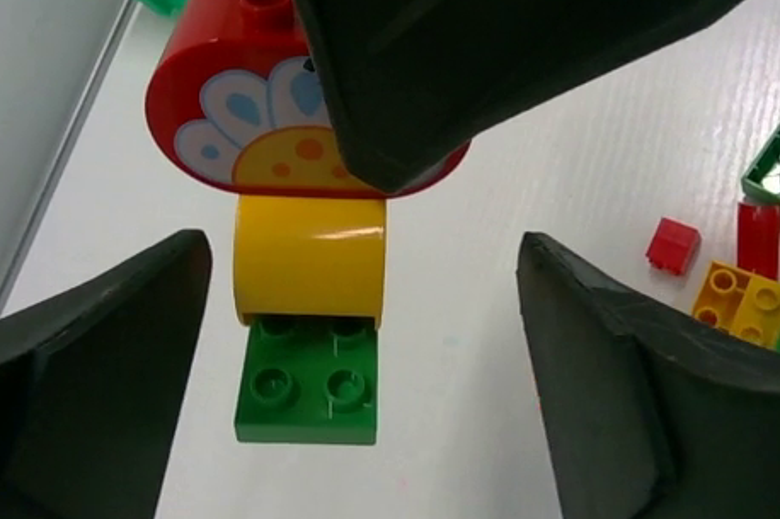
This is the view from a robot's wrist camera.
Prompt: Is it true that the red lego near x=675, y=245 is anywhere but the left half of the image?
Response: Yes

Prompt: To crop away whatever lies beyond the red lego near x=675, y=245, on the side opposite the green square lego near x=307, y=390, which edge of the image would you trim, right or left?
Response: Right

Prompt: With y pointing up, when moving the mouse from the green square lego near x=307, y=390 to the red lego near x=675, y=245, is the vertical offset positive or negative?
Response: Positive

